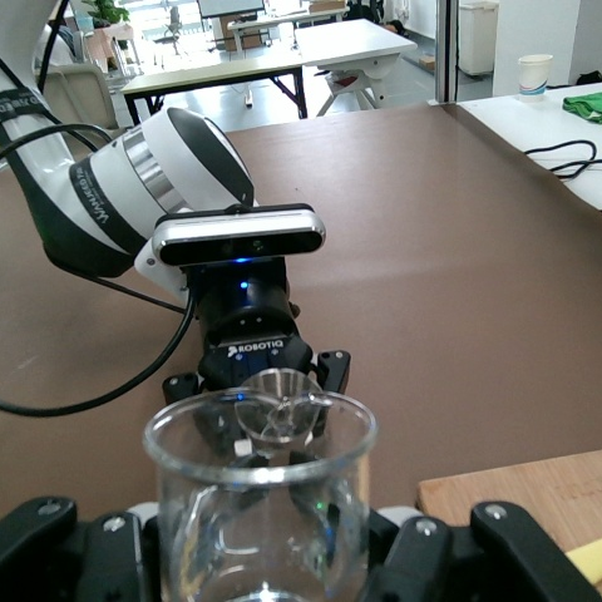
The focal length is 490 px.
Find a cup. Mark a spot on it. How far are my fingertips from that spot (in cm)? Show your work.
Where the fingertips would meet: pixel (284, 479), depth ≈ 16.4 cm
Cup: pixel (258, 496), depth ≈ 11.0 cm
Forward = object depth - fingertip depth = 11.0 - 16.4 = -5.4 cm
Right of the fingertips ≈ -0.2 cm
Down from the fingertips ≈ -1.6 cm
Total distance = √(forward² + right² + down²) = √((-5.4)² + (-0.2)² + (-1.6)²) = 5.6 cm
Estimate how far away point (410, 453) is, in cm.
36.3
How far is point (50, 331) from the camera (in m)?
0.562
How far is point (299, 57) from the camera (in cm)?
221.0
